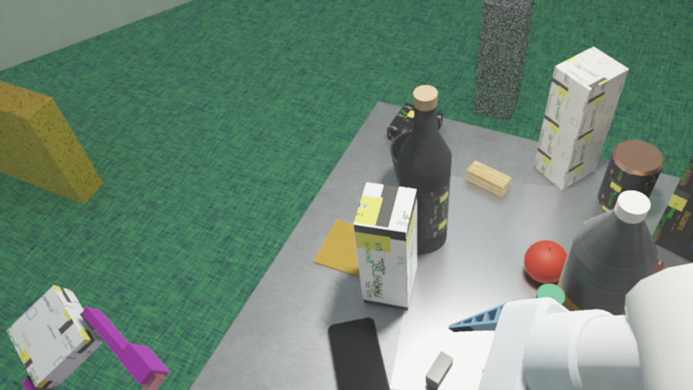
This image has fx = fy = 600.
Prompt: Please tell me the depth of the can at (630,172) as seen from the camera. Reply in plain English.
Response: 901 millimeters, roughly.

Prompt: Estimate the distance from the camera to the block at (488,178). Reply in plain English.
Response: 1024 millimeters from the camera.

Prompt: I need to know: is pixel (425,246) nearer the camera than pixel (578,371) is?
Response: Nope

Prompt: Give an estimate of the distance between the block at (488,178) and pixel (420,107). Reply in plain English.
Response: That's roughly 310 millimeters.

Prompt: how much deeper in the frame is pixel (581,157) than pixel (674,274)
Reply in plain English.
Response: Roughly 639 millimeters farther from the camera.

